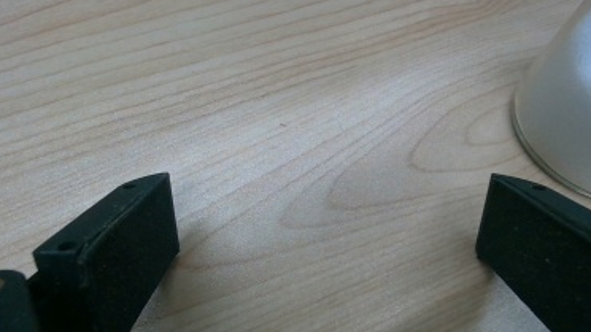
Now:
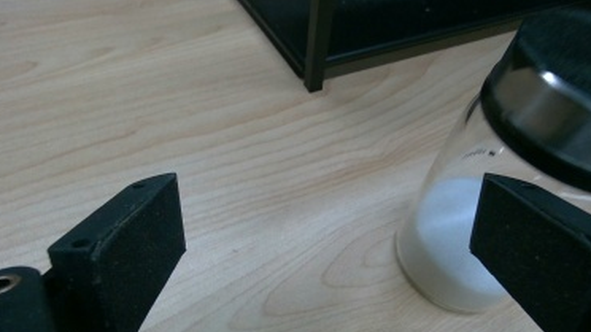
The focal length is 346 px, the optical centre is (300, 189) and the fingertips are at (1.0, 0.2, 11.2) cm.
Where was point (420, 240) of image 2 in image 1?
[583, 87]
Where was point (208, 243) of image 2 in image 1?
[245, 116]
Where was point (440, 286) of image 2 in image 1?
out of view
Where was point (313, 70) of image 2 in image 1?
out of view
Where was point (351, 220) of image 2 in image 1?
[445, 83]
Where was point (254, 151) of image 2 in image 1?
[300, 0]
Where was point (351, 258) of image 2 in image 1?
[449, 133]
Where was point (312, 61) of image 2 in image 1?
out of view
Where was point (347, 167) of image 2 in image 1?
[432, 17]
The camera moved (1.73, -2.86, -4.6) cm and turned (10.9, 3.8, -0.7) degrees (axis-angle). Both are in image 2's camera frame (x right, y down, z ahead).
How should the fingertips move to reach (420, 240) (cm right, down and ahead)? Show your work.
Same point in image 1: (583, 87)
Lens distortion: small
Without the rotation = (583, 87) rotated by (-10.9, -3.8, 0.7) degrees = (539, 162)
Parallax in x = 539 - 420 = 119 px
Pixels from centre = 539 - 300 = 239 px
Depth = (focal length * move right - pixels from centre * move ahead) / parallax = (346 * 1.73 - 239 * (-4.6)) / 119 = (598.58 - (-1099.4)) / 119 = 1697.98 / 119 = 14.3 cm
Right of the camera = (x - centre x) * depth / focal length = (420 - 300) * 14.3 / 346 = 5.0 cm
Down from the camera = (y - centre y) * depth / focal length = (240 - 189) * 14.3 / 346 = 2.1 cm
Offset = (right, down, depth) - fingertips = (5.0, 2.1, 14.3) - (1.0, 0.2, 11.2) = (4.0, 1.9, 3.1) cm
Between the fingers? no
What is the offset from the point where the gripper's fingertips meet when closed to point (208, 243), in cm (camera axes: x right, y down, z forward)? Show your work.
Same point in image 1: (245, 116)
Lens distortion: small
Without the rotation = (245, 116) rotated by (-10.9, -3.8, 0.7) degrees = (223, 182)
Parallax in y = 182 - 243 = -61 px
Pixels from centre = 182 - 189 = -7 px
Depth = (focal length * move down - pixels from centre * move ahead) / parallax = (346 * (-2.86) - (-7) * (-4.6)) / (-61) = (-989.56 - 32.2) / (-61) = -1021.76 / (-61) = 16.8 cm
Right of the camera = (x - centre x) * depth / focal length = (208 - 300) * 16.8 / 346 = -4.5 cm
Down from the camera = (y - centre y) * depth / focal length = (243 - 189) * 16.8 / 346 = 2.6 cm
Offset = (right, down, depth) - fingertips = (-4.5, 2.6, 16.8) - (1.0, 0.2, 11.2) = (-5.5, 2.4, 5.6) cm
Between the fingers? no
